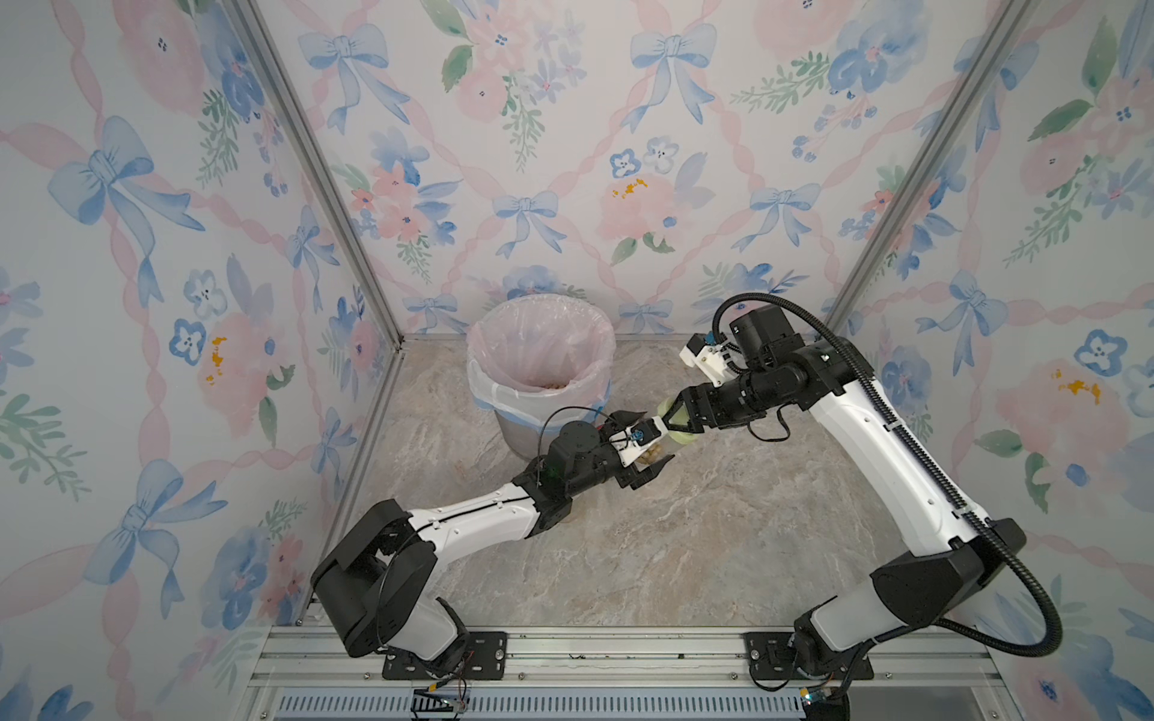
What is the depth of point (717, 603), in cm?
81.7
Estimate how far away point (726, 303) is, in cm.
61.2
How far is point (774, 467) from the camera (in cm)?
98.9
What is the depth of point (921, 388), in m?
0.919
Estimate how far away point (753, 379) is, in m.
0.600
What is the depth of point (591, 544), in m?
0.884
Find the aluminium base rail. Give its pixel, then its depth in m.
(601, 676), 0.760 m
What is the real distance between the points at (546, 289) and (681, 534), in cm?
66.8
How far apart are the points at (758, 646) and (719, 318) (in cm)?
56.4
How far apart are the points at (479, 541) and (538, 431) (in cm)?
30.5
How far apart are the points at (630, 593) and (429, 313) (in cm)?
85.7
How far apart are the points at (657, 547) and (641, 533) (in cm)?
4.0
